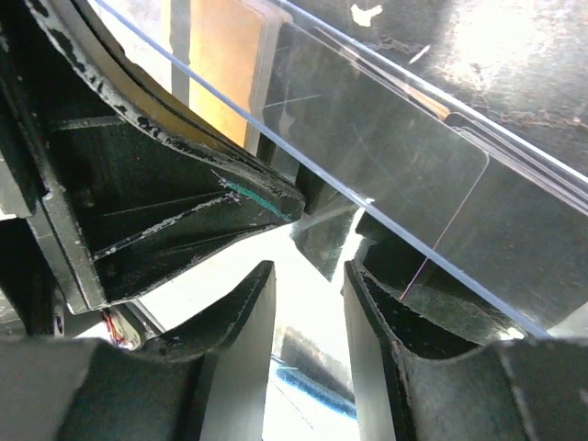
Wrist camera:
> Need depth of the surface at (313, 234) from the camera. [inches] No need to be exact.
The surface at (313, 234) sits about 7 inches away.
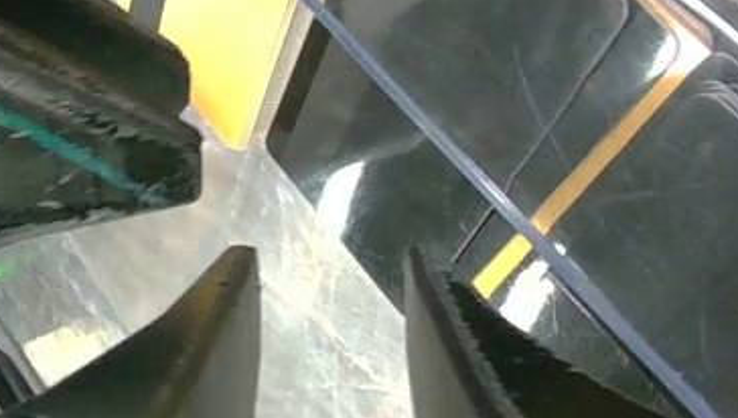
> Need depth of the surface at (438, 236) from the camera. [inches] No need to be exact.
The surface at (438, 236) sits about 7 inches away.
